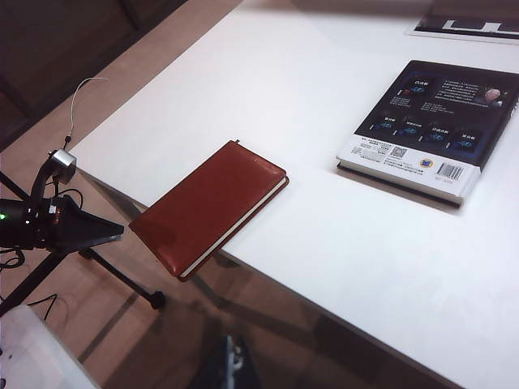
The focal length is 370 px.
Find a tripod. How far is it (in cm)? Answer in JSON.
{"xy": [126, 279], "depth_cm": 138.5}
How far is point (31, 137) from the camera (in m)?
2.540
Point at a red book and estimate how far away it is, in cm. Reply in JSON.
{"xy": [212, 207], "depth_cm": 54.7}
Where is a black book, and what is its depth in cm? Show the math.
Position in the image: (434, 121)
Edge pixels: (377, 103), (496, 143)
Size in the image = sqrt((496 - 377)**2 + (143 - 103)**2) = 126 px
True size ~ 17.6 cm
Distance = focal length * true size / size in the image = 370 * 17.6 / 126 = 51.7 cm
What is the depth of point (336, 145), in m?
0.586
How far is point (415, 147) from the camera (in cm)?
50.8
